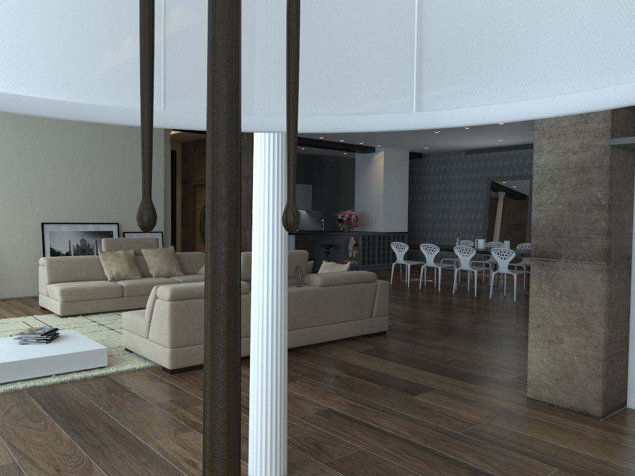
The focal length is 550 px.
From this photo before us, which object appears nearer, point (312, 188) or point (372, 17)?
point (372, 17)

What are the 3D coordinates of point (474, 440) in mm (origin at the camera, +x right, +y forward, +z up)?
(898, 3155, -1162)

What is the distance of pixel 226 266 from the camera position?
0.25 meters

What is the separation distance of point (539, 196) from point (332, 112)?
3.53 m

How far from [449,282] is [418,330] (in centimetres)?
507

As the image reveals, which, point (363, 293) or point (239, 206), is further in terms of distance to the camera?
point (363, 293)

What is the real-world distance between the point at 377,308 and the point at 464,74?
17.8 ft

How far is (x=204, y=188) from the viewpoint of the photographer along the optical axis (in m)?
12.5

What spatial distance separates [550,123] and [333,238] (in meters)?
9.14

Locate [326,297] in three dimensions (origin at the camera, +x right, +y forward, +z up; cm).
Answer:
(9, 538, -59)

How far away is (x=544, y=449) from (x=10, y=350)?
3.92 m

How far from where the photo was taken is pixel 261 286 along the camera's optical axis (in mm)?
2597

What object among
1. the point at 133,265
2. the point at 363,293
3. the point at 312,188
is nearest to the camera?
the point at 363,293

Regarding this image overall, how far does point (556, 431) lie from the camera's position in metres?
3.31

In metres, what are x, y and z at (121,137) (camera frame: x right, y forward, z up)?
(-3.28, 9.20, 1.67)

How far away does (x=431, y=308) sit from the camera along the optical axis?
25.4 ft

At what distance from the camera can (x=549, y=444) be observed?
3117 mm

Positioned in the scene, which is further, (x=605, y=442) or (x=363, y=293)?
(x=363, y=293)

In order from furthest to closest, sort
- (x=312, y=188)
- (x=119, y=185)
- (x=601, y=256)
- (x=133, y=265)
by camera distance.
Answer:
1. (x=312, y=188)
2. (x=119, y=185)
3. (x=133, y=265)
4. (x=601, y=256)

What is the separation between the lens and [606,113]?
136 inches

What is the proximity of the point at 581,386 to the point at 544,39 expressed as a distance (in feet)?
11.9

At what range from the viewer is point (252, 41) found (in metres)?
0.60

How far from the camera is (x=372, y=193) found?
1364cm
